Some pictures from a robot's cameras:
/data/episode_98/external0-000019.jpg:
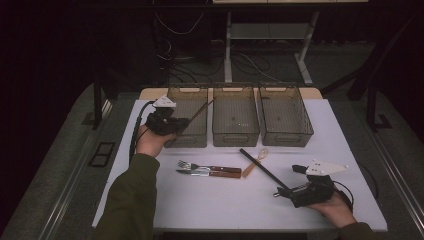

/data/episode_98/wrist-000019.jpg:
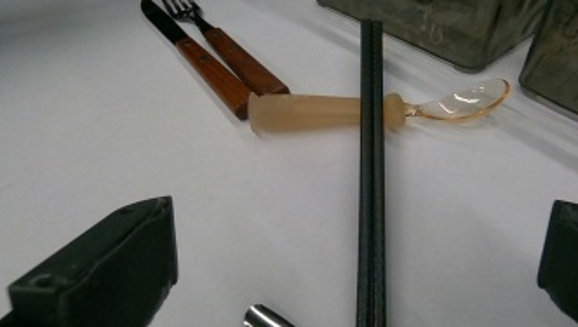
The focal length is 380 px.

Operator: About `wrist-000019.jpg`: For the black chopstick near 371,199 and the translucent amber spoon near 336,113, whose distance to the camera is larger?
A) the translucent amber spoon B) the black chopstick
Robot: A
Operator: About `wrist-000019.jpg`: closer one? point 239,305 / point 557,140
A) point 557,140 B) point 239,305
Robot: B
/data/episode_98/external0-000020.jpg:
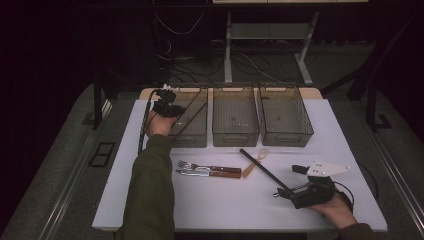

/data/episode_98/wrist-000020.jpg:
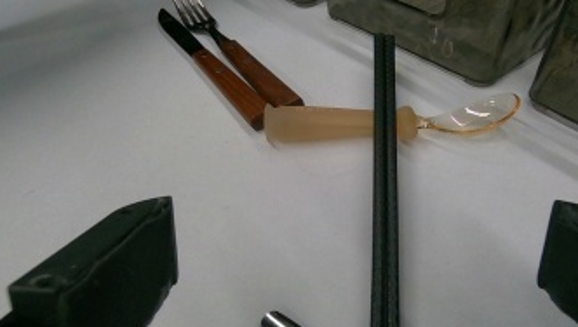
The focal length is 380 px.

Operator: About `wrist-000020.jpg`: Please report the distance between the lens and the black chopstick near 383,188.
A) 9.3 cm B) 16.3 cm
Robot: B
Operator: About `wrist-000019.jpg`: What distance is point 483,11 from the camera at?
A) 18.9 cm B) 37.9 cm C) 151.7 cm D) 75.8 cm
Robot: A
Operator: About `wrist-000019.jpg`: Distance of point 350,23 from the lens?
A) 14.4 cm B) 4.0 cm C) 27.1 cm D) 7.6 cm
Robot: C
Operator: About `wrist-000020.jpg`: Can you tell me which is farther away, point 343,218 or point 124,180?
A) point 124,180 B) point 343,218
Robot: A
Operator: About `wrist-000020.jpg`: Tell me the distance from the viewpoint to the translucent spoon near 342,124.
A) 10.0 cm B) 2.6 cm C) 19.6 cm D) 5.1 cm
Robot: C
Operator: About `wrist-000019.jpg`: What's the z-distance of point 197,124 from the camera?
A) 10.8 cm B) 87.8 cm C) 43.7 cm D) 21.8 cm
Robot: D
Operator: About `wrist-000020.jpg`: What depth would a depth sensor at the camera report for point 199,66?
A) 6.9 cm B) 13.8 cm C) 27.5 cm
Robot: C
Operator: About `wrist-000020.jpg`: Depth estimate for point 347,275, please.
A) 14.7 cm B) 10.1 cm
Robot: A
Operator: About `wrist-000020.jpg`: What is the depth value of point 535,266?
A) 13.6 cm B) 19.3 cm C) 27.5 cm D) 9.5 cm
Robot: A
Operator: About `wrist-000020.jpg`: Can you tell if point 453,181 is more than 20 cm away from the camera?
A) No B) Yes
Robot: A
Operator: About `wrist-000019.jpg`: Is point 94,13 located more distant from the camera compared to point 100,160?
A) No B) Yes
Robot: B
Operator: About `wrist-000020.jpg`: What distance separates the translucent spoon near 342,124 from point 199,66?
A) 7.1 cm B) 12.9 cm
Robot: B
